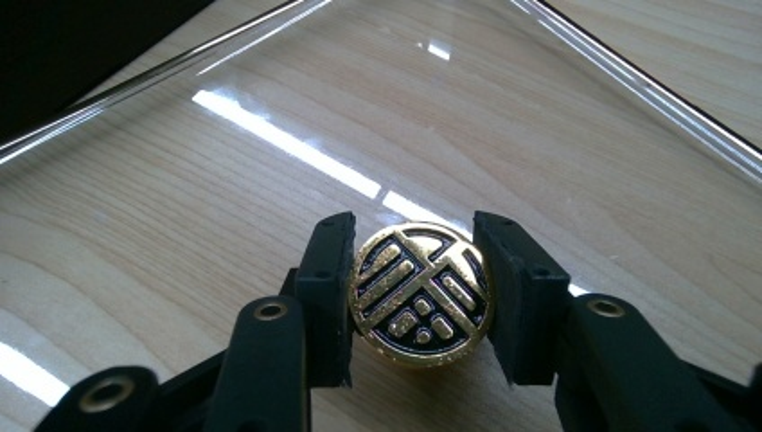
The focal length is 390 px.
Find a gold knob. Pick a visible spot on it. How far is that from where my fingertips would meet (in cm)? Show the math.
Where the fingertips would meet: at (411, 238), depth ≈ 11.2 cm
Gold knob: at (421, 296), depth ≈ 7.8 cm
Ahead = object depth - fingertip depth = 7.8 - 11.2 = -3.4 cm
Right of the fingertips ≈ -0.1 cm
Down from the fingertips ≈ 1.0 cm
Total distance = sqrt(ahead^2 + right^2 + down^2) = sqrt((-3.4)^2 + (-0.1)^2 + 1.0^2) = 3.5 cm
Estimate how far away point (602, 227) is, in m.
0.129
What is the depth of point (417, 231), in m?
0.084
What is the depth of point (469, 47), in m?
0.167
